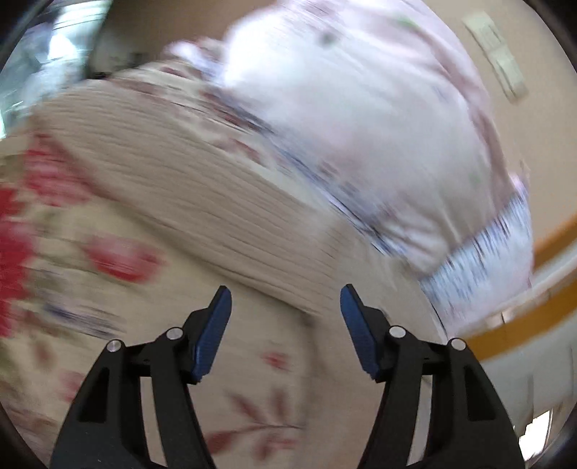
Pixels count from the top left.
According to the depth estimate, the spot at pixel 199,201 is 0.168 m from the camera.
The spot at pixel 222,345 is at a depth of 0.130 m.
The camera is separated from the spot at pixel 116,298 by 0.095 m.
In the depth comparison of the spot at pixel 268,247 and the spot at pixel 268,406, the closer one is the spot at pixel 268,406.
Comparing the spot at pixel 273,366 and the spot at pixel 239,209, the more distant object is the spot at pixel 239,209.
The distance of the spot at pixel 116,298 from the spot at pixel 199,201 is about 0.100 m.
